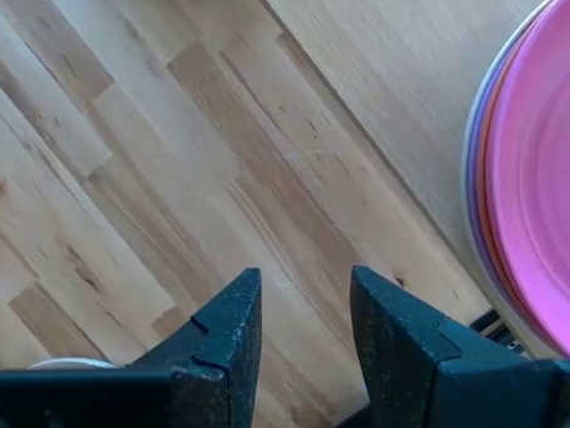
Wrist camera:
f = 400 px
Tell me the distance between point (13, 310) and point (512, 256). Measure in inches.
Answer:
16.7 in
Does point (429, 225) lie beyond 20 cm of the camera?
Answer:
Yes
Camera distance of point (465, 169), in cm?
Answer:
18.8 cm
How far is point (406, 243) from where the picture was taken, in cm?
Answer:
37.5 cm
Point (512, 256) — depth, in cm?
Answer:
16.6 cm
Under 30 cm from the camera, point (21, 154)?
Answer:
No
